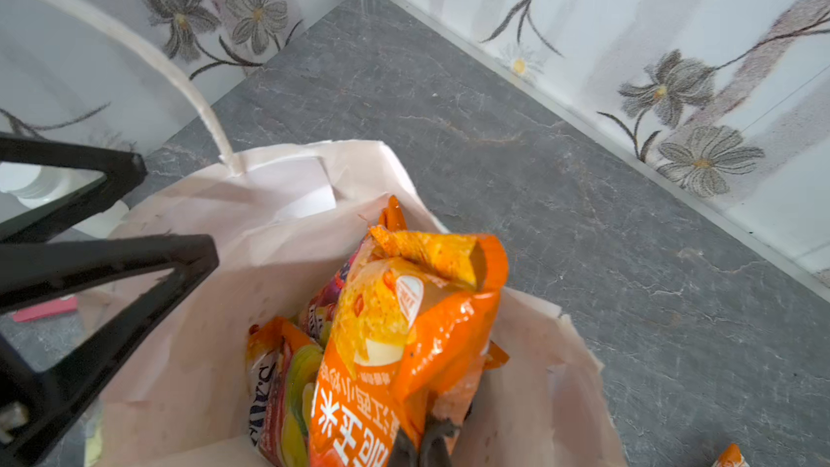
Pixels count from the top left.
- Compute the x-y correction (gripper frame, no approach) needed to point the gripper at the orange packet at 420,299. Measure in centimeters.
- Jog 0.2 cm to the right and 3.3 cm up.
- Exercise: find the lateral displacement from the fingertips to the white bottle. Measure in centimeters.
- About 36.7 cm to the left, I think.
